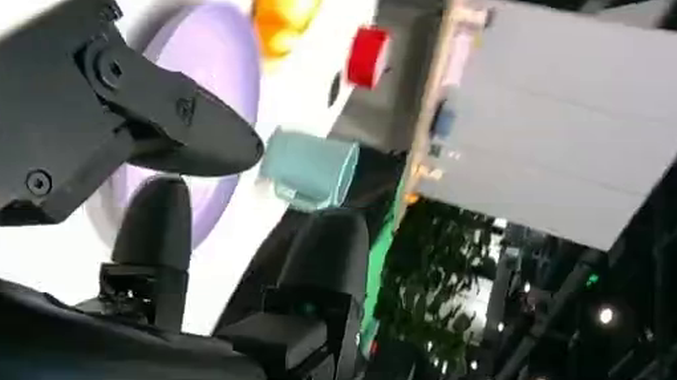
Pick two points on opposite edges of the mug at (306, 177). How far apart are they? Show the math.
Physical size: about 8.6 cm
Opposite edges: (301, 209), (314, 137)
Size in pixels = sqrt((314 - 301)^2 + (209 - 137)^2) = 73 px
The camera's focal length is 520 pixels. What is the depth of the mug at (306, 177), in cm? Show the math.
Distance from the camera = focal length * physical size / size in pixels = 520 * 8.6 / 73 = 61.3 cm
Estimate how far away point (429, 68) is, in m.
1.911
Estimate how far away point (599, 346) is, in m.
4.549
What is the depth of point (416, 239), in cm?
412.0
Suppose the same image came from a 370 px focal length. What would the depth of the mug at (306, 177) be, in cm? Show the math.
Distance from the camera = focal length * physical size / size in pixels = 370 * 8.6 / 73 = 43.6 cm
